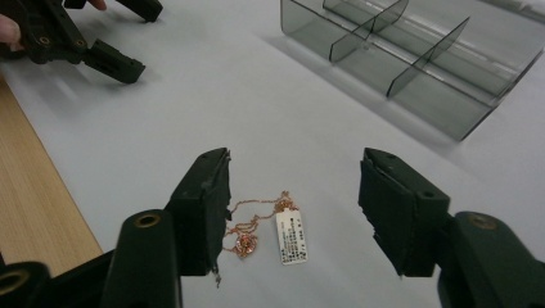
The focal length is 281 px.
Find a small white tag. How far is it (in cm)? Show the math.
Location: (290, 236)
Opposite edges: (286, 208), (294, 262)
Span in the image = √((294 − 286)² + (262 − 208)²) = 55 px
Real span ≈ 3.3 cm
Depth = focal length × real span / span in the image = 281 × 3.3 / 55 = 16.9 cm
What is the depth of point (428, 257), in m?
0.073
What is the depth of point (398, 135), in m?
0.210
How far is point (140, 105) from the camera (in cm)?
23.3
